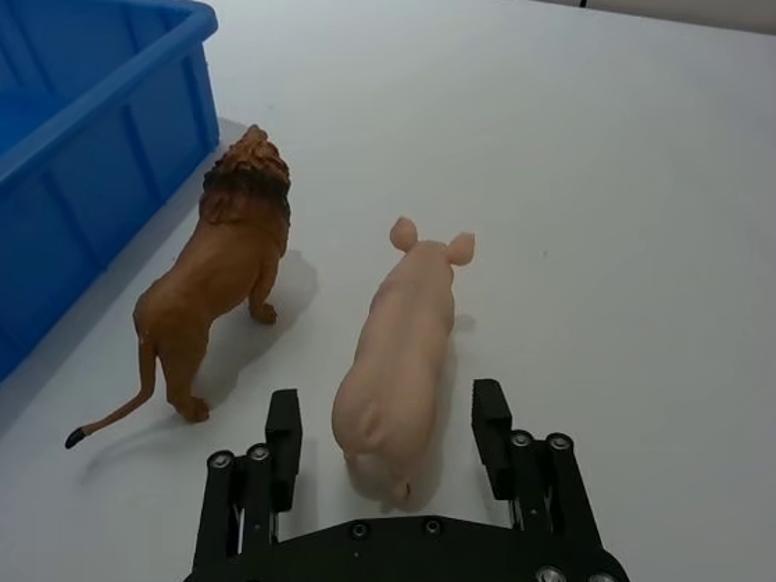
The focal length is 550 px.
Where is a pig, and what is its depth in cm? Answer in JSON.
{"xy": [401, 347], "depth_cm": 16.7}
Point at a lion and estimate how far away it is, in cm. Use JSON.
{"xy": [220, 278], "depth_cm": 18.2}
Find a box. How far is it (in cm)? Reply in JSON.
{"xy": [70, 138], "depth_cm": 19.7}
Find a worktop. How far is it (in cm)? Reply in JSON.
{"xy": [623, 179], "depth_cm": 29.5}
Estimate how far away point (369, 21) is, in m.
0.416
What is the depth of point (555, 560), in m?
0.102
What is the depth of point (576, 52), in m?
0.390
